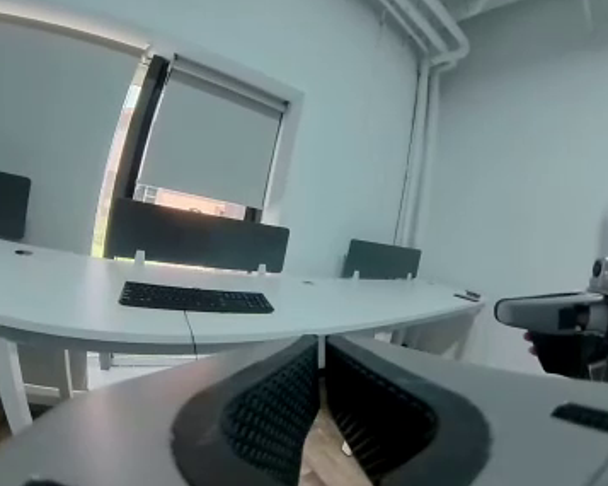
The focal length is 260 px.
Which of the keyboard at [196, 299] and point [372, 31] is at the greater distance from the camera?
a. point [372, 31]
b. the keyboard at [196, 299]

a

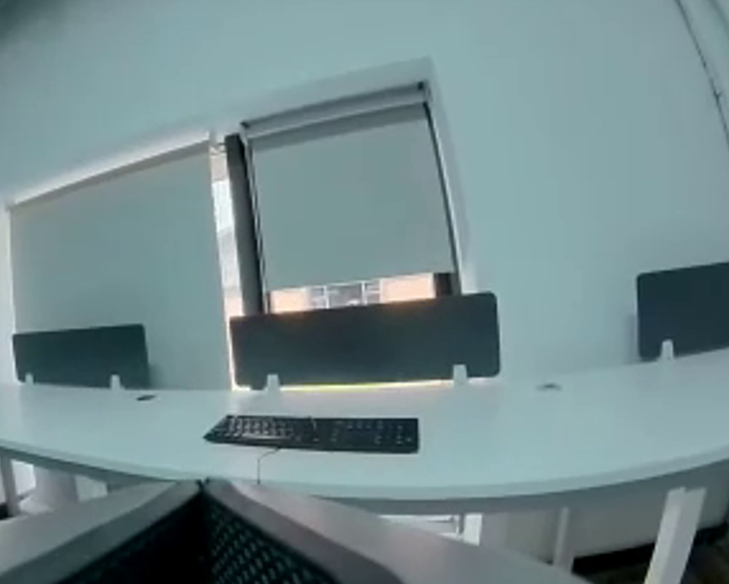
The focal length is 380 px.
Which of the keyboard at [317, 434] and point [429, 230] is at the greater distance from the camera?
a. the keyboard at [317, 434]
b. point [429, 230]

b

